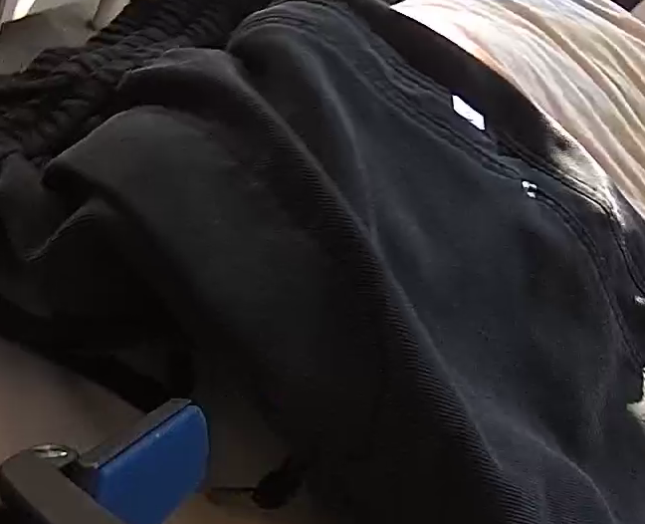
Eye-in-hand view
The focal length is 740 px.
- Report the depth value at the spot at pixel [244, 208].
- Roughly 8.5 inches.
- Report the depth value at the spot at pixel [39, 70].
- Roughly 10.7 inches.
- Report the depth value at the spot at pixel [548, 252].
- Roughly 13.6 inches.
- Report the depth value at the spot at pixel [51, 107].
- Roughly 10.0 inches.
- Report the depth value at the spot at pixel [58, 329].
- Roughly 9.0 inches.
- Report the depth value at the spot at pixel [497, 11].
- Roughly 25.3 inches.
